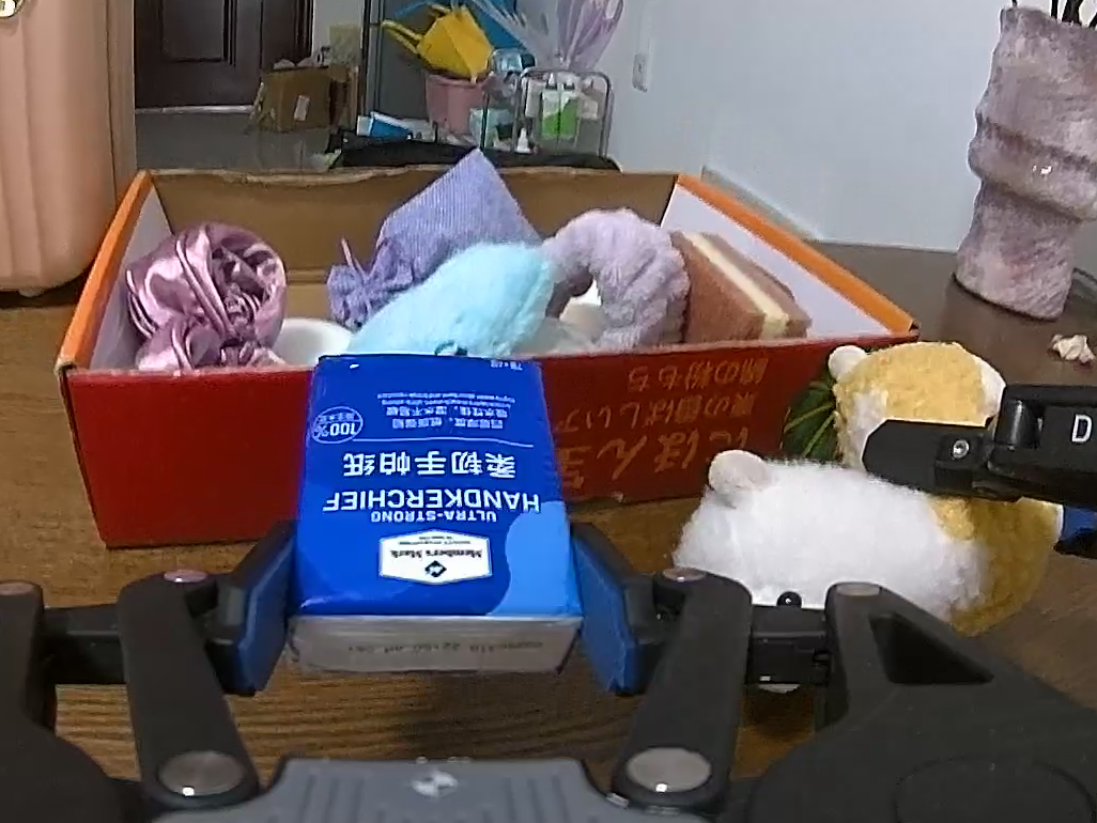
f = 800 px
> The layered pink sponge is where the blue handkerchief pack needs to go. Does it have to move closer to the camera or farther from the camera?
farther
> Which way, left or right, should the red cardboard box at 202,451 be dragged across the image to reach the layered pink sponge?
right
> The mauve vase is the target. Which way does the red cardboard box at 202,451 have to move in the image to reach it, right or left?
right
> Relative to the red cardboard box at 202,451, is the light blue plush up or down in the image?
up
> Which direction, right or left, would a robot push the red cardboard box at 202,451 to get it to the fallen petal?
right
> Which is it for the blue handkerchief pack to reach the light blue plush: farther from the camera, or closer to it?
farther
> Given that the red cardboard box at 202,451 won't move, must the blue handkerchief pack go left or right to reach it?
left
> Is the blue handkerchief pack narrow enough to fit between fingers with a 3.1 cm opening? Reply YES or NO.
NO
